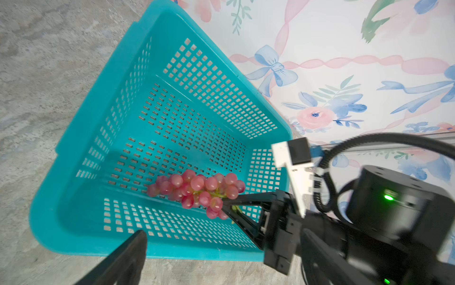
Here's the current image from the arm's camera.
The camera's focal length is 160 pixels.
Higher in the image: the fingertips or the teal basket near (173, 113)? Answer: The teal basket near (173, 113).
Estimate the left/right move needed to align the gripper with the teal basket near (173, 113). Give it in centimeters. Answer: 9.3 cm left.
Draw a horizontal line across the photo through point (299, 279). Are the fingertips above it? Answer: Yes.
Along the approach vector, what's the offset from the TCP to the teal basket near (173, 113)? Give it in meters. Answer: Approx. 0.222 m.
